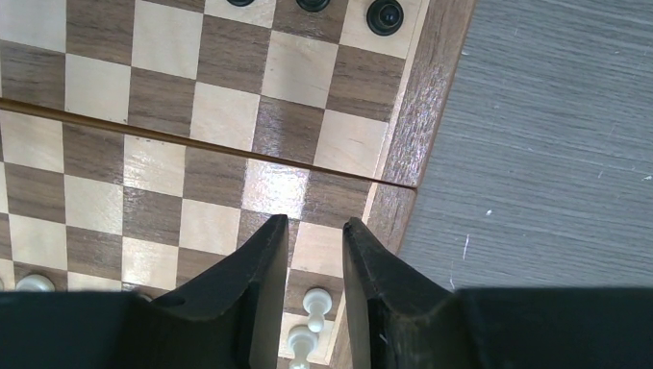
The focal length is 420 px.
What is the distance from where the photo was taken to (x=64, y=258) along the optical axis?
22.7 cm

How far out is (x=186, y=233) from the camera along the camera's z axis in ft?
0.720

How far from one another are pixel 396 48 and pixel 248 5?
67mm

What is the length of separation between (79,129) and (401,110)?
15.5cm

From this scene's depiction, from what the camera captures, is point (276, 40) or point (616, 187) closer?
point (276, 40)

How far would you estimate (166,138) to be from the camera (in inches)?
8.00

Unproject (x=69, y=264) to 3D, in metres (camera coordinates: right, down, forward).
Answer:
(-0.143, 0.045, 0.229)

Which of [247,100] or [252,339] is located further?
[247,100]

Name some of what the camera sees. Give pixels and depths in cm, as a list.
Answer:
- white pawn [315, 301]: 22.8 cm

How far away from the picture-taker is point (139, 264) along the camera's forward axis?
22.8 centimetres

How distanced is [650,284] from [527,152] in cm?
12.2

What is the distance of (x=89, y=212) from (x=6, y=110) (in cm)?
6.3

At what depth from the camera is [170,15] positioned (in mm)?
180

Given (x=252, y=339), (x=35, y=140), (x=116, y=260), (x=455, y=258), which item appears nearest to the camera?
(x=252, y=339)

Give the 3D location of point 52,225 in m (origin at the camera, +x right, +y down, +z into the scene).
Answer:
(-0.147, 0.022, 0.219)

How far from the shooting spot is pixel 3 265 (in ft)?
0.754

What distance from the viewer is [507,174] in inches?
9.11

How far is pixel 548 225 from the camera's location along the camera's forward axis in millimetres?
242
